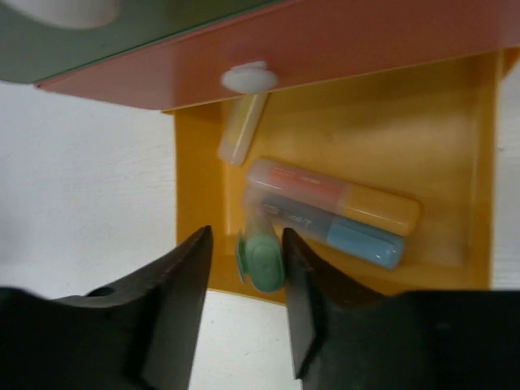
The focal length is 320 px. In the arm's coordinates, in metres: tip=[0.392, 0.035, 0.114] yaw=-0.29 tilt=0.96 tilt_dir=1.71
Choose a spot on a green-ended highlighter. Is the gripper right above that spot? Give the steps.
Green-ended highlighter: pixel (262, 256)
Spot straight below the gripper: (310, 220)
Offset right in the image ≈ 0.021 m (measured in the arm's xy plane; from this camera angle, the point appears left of the landing spot)
Offset up in the image ≈ -0.003 m
Image right, in the arm's axes = (cos(yaw), sin(yaw)) = (cos(-0.29), sin(-0.29)) = (0.958, -0.286)
Image up, in the arm's axes = (-sin(yaw), cos(yaw)) = (0.286, 0.958)
Move = offset right × image right + offset up × image up = 0.021 × (0.958, -0.286) + (-0.003) × (0.286, 0.958) = (0.019, -0.009) m
Target = tip + move = (0.392, 0.035) + (0.019, -0.009) = (0.411, 0.026) m
Length of the move = √(0.019² + (-0.009)²) = 0.021 m
Lined up (within 0.02 m)? 0.021 ≥ 0.02, so no
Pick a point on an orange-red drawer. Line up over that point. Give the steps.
Orange-red drawer: pixel (248, 77)
Spot straight below the gripper: (310, 220)
Offset right in the image ≈ 0.014 m (measured in the arm's xy plane; from this camera angle, the point appears left of the landing spot)
Offset up in the image ≈ 0.064 m
Image right, in the arm's axes = (cos(yaw), sin(yaw)) = (cos(-0.29), sin(-0.29)) = (0.958, -0.286)
Image up, in the arm's axes = (-sin(yaw), cos(yaw)) = (0.286, 0.958)
Move = offset right × image right + offset up × image up = 0.014 × (0.958, -0.286) + 0.064 × (0.286, 0.958) = (0.032, 0.057) m
Target = tip + move = (0.392, 0.035) + (0.032, 0.057) = (0.424, 0.092) m
Length of the move = √(0.032² + 0.057²) = 0.065 m
Lined up before moving (within 0.02 m)? 0.065 ≥ 0.02, so no
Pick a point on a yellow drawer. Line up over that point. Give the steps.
Yellow drawer: pixel (191, 162)
Spot straight below the gripper: (310, 220)
Offset right in the image ≈ -0.078 m
Offset up in the image ≈ 0.039 m
Image right, in the arm's axes = (cos(yaw), sin(yaw)) = (cos(-0.29), sin(-0.29)) = (0.958, -0.286)
Image up, in the arm's axes = (-sin(yaw), cos(yaw)) = (0.286, 0.958)
Move = offset right × image right + offset up × image up = -0.078 × (0.958, -0.286) + 0.039 × (0.286, 0.958) = (-0.064, 0.060) m
Target = tip + move = (0.392, 0.035) + (-0.064, 0.060) = (0.328, 0.095) m
Length of the move = √((-0.064)² + 0.060²) = 0.088 m
Lined up before moving (within 0.02 m)? 0.088 ≥ 0.02, so no
